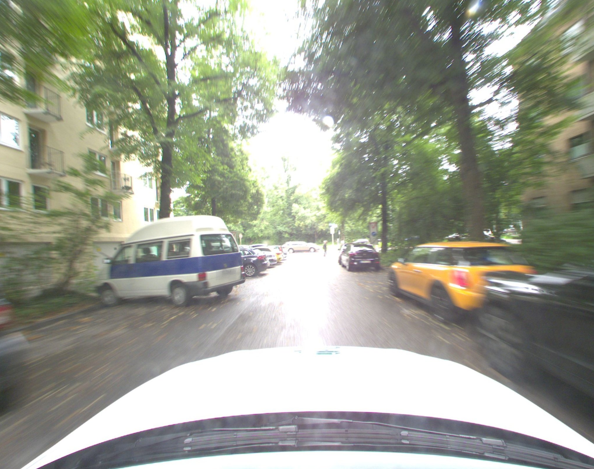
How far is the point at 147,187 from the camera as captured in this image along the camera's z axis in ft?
91.4

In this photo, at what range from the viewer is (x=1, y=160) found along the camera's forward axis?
12.9 meters

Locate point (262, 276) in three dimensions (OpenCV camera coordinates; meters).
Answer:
(-1.59, 1.97, 13.47)

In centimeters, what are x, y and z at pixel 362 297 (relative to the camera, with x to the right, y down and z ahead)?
(174, 164, 735)

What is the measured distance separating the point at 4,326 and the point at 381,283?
8.96 meters

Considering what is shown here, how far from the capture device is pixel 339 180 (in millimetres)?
20985

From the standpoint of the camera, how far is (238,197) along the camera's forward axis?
21116 mm

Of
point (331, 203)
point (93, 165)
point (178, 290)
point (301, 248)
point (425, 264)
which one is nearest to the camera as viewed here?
point (425, 264)

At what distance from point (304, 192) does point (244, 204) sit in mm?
56345

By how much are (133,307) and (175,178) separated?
29.2ft

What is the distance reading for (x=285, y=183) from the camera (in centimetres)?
7026

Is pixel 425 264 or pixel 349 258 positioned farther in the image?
pixel 349 258

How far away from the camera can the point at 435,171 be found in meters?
16.6

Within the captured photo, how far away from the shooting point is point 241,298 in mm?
7935

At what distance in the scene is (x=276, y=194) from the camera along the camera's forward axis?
225 feet

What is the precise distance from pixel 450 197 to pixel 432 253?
9462 millimetres

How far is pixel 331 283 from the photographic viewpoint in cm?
990

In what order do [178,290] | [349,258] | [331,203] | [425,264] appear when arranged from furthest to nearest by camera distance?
[331,203]
[349,258]
[178,290]
[425,264]

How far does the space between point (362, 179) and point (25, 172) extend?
1845 cm

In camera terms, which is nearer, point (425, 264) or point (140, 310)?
point (425, 264)

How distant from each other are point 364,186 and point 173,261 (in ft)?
51.9

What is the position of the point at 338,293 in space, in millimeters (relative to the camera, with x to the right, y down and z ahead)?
(1209, 1670, 8093)

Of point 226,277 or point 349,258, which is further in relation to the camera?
point 349,258
